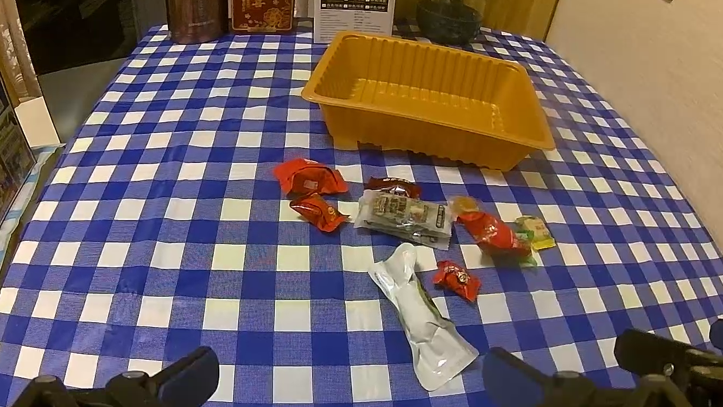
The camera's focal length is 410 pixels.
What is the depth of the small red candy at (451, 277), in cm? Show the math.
Actual size ~ 4.0 cm
Endpoints: (437, 270), (479, 290)
Apparent size = sqrt((479 - 437)**2 + (290 - 270)**2) = 47 px
Distance from the camera = focal length * actual size / apparent size = 410 * 4.0 / 47 = 34.9 cm
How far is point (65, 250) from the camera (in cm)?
31.9
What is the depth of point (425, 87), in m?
0.55
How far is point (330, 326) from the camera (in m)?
0.31
